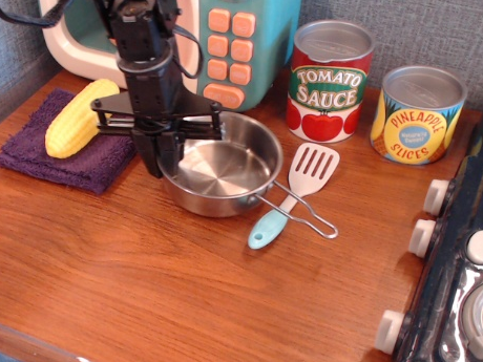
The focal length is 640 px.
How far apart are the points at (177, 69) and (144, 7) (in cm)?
6.9
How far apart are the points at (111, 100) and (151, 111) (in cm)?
4.0
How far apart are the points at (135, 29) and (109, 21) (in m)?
0.024
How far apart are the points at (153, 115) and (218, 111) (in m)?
0.048
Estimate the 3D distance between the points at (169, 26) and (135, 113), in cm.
7.5
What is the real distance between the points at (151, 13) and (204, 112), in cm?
8.4
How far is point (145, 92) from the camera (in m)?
0.460
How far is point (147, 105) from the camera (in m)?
0.469
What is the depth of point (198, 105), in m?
0.474
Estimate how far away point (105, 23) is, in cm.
42.6
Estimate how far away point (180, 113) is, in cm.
47.2
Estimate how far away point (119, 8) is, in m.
0.425
